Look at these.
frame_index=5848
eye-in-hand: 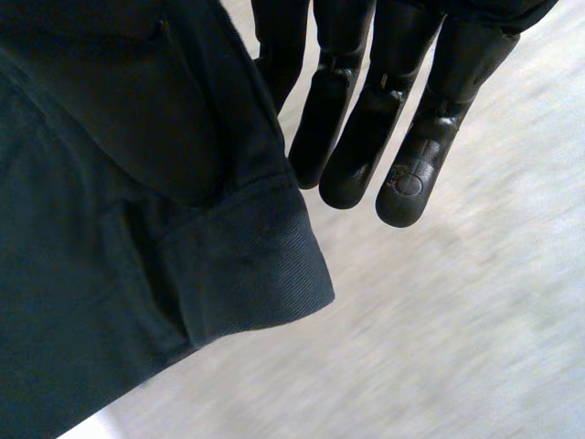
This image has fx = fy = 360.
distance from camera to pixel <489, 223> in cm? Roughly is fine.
57
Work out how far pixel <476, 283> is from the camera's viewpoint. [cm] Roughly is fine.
55
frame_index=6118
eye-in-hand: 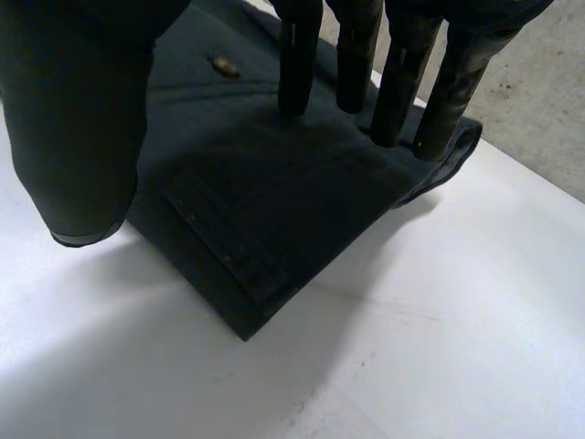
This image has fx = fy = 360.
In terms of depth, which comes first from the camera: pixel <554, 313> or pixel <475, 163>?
pixel <554, 313>
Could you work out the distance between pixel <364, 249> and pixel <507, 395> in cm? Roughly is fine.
9
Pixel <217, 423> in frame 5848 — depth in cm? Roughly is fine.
50
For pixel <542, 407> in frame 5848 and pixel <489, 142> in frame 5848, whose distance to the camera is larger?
pixel <489, 142> in frame 5848
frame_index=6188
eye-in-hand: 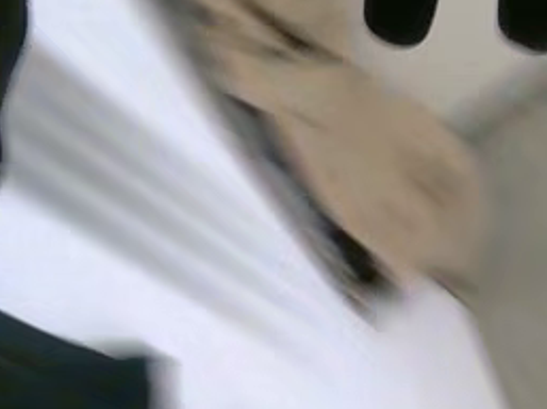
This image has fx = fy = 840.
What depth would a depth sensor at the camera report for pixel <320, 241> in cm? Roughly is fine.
49
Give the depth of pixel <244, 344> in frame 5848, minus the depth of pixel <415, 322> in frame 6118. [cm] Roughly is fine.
35
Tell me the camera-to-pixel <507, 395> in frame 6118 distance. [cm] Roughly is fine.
16
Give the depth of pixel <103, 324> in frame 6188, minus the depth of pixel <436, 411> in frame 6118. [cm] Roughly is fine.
15
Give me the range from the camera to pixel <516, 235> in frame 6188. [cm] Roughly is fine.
78
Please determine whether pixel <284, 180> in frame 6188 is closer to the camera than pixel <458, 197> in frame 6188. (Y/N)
Y
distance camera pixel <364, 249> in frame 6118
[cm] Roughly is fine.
19
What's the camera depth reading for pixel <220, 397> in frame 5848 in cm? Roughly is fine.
51
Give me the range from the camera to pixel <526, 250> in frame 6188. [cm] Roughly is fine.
76
